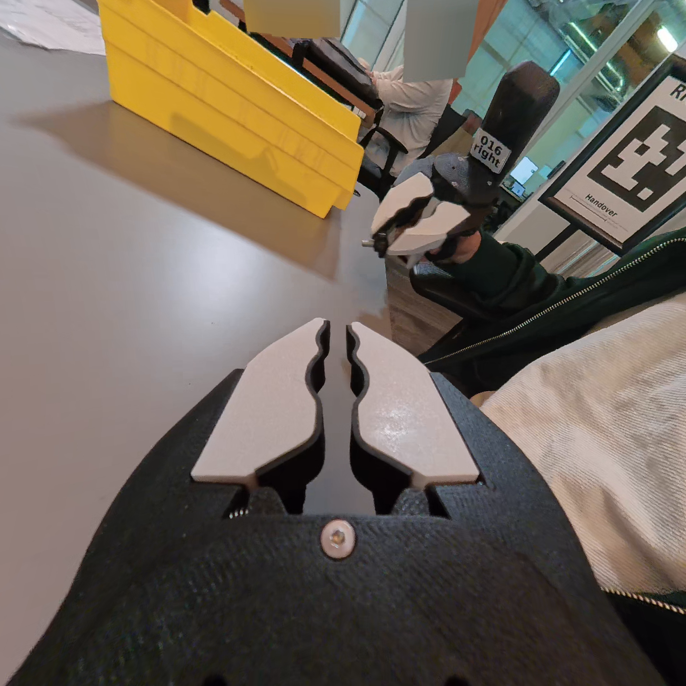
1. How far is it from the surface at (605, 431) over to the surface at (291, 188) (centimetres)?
41.9 cm
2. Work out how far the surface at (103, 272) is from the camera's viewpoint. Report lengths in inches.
7.3 in
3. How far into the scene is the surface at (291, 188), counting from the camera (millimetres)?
376 mm
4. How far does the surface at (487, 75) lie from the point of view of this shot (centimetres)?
446.1 cm
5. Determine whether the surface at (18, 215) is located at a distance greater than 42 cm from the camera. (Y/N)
N
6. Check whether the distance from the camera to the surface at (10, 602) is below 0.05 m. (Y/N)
N
